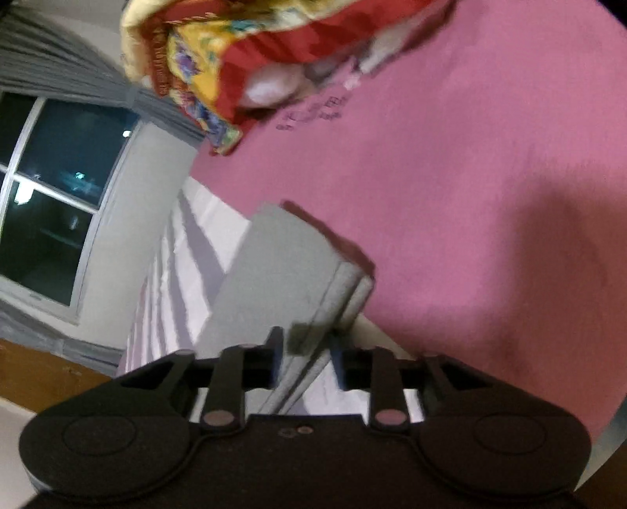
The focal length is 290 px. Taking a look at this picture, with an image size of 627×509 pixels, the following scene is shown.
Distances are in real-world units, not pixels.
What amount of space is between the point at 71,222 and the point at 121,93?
999mm

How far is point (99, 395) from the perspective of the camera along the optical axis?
52mm

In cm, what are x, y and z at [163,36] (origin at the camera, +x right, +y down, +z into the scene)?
(-29.5, -45.8, 38.9)

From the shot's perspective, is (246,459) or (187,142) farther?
(187,142)

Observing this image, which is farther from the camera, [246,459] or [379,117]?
[379,117]

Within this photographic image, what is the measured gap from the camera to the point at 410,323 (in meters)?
0.140

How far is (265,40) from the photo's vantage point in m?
0.263

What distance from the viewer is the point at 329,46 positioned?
244 millimetres

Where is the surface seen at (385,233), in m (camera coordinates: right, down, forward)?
(0.047, -0.018, 0.173)

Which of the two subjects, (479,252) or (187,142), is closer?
(479,252)

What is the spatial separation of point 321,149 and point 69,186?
7.169 ft

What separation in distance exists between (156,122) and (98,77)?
60.4cm

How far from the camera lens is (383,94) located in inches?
8.72

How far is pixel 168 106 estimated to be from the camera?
154.4cm

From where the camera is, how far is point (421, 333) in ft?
0.437

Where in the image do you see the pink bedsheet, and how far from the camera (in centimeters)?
[450, 165], 14.9 centimeters

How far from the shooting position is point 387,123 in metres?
0.204
